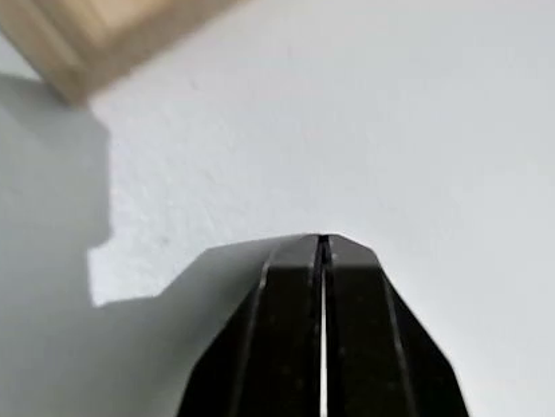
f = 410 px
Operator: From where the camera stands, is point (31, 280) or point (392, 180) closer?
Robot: Point (31, 280)
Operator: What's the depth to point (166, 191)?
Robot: 3.6 in
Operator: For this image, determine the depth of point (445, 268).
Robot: 4.7 in
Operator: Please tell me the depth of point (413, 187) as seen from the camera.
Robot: 4.5 in
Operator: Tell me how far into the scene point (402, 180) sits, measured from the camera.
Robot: 4.5 in
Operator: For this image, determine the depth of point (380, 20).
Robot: 4.4 in
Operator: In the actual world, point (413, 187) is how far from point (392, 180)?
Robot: 0.3 in
